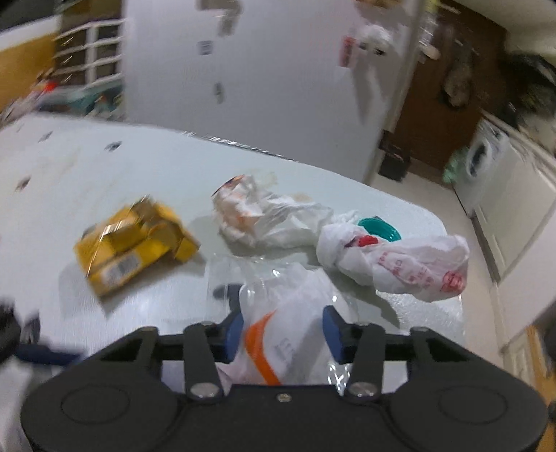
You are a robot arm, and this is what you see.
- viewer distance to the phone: no phone in view
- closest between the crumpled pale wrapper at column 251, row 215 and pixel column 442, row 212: the crumpled pale wrapper at column 251, row 215
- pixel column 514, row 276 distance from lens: 107.7 cm
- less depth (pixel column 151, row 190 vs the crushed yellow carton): the crushed yellow carton
